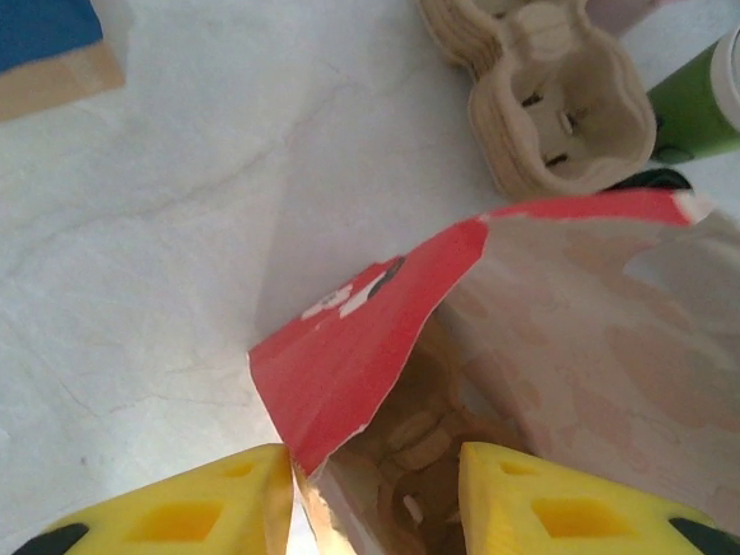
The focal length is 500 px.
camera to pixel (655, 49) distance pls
438 mm
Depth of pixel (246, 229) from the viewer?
341 mm
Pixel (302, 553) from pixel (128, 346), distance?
178 mm
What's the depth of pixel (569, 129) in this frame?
359 mm
